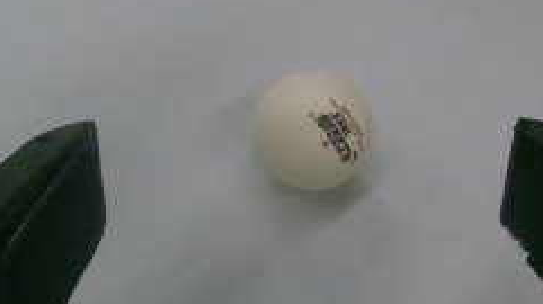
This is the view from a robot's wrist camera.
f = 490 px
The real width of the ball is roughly 1.4in.
